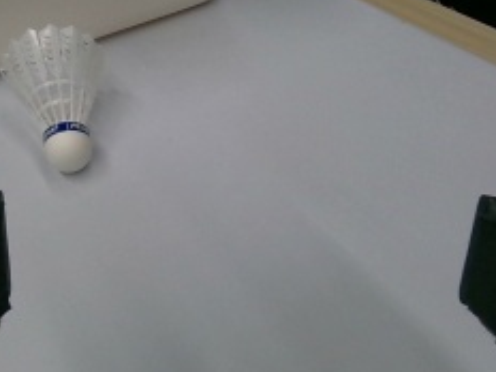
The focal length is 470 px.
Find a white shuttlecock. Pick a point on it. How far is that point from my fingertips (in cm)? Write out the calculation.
Where the fingertips would meet: pixel (224, 198), depth ≈ 11.2 cm
White shuttlecock: pixel (50, 60), depth ≈ 26.9 cm
Forward = object depth - fingertip depth = 26.9 - 11.2 = 15.7 cm
Right of the fingertips ≈ -8.8 cm
Down from the fingertips ≈ -7.0 cm
Distance = √(forward² + right² + down²) = √(15.7² + (-8.8)² + (-7.0)²) = 19.3 cm
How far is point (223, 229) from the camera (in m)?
0.243
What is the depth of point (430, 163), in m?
0.275
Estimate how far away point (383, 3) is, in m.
0.431
